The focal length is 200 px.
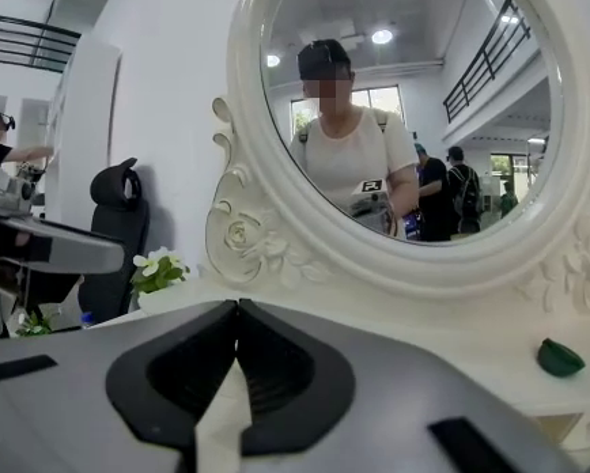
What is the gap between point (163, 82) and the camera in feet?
1.486

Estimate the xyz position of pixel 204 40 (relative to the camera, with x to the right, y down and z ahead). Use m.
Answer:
(-0.214, -0.519, 0.356)

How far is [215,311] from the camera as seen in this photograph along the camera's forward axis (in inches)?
3.71

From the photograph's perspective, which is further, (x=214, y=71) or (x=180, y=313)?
(x=214, y=71)

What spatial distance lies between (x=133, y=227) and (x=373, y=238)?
0.562m

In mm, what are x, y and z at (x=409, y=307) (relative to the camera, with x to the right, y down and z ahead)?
(139, 87, 243)

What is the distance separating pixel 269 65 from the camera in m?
0.266

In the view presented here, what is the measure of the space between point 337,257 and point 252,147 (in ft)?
0.613

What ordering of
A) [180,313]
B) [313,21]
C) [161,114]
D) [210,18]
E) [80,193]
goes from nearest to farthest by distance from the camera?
[180,313]
[313,21]
[210,18]
[161,114]
[80,193]

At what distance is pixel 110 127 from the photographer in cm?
66.0

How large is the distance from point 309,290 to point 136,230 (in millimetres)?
467

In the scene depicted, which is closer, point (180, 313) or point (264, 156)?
point (180, 313)

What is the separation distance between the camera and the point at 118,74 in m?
0.592

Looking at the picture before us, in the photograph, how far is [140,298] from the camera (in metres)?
0.260

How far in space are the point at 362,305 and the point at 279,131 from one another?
25.9 centimetres

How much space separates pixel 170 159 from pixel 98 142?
0.626m

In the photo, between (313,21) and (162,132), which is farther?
(162,132)

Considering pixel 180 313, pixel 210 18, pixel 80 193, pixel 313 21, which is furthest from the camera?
pixel 80 193

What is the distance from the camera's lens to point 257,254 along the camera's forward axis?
11.86 inches

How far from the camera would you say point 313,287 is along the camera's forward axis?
0.287 metres

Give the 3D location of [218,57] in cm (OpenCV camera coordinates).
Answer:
(-16.6, -43.2, 35.7)

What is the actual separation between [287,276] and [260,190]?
0.129 meters

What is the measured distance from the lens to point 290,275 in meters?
0.296
